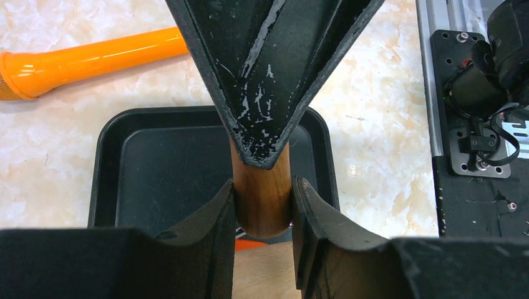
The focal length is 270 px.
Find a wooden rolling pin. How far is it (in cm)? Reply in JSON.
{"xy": [263, 186], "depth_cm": 11.7}
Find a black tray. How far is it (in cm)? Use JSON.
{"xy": [162, 169], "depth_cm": 29.3}
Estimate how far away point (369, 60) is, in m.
0.352
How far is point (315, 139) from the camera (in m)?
0.307
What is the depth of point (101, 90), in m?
0.315
